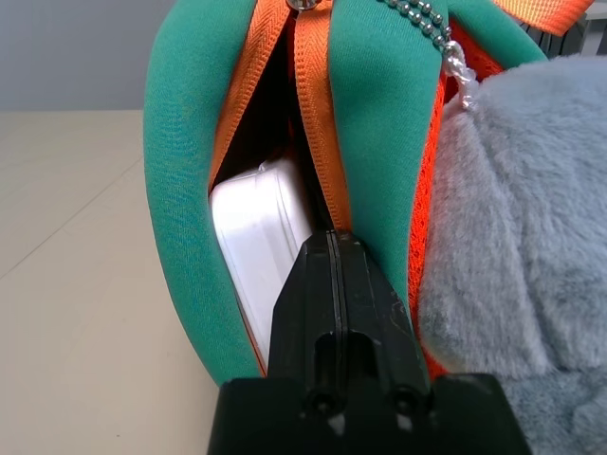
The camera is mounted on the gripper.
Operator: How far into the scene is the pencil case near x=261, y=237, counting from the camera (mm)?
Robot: 128mm
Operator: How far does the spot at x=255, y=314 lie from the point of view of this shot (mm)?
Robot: 134mm
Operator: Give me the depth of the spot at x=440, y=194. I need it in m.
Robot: 0.100m
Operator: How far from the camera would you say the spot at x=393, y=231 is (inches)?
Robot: 4.0in
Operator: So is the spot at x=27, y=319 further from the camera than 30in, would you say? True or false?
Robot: false
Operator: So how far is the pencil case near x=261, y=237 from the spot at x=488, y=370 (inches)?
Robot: 3.0in
